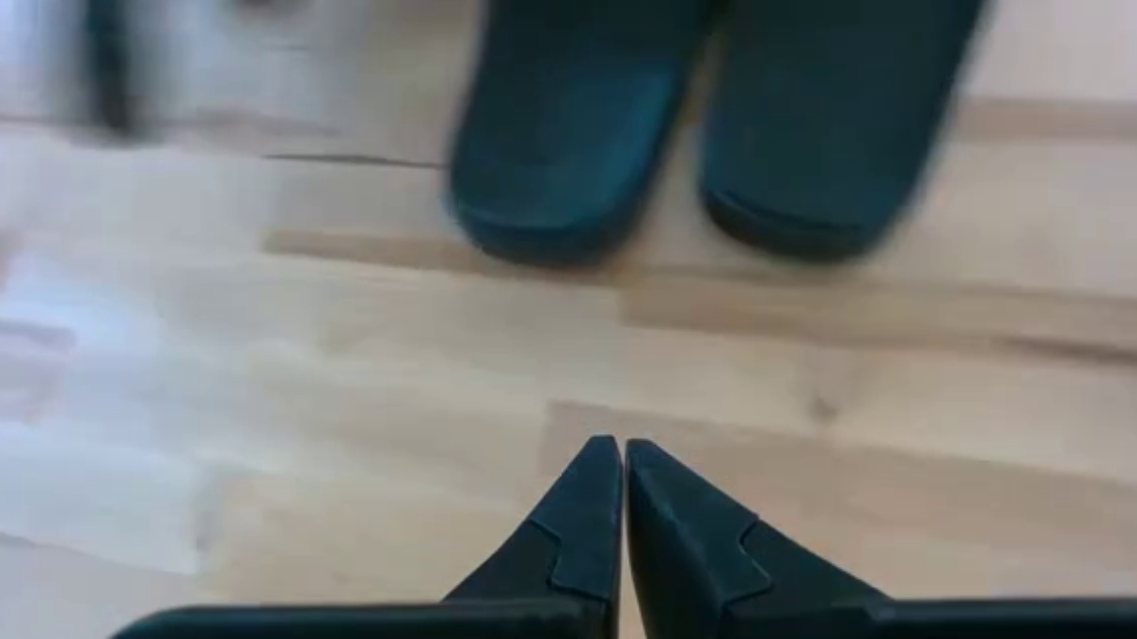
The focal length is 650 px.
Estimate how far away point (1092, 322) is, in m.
0.205
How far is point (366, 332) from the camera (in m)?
0.252
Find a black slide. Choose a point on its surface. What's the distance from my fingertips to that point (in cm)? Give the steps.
Where the fingertips would meet: at (636, 466), depth ≈ 10.9 cm
Black slide: at (840, 68), depth ≈ 21.3 cm
Forward = object depth - fingertip depth = 21.3 - 10.9 = 10.4 cm
Right of the fingertips ≈ 7.8 cm
Down from the fingertips ≈ -11.4 cm
Distance = sqrt(forward^2 + right^2 + down^2) = sqrt(10.4^2 + 7.8^2 + (-11.4)^2) = 17.3 cm
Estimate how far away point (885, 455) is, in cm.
20.7
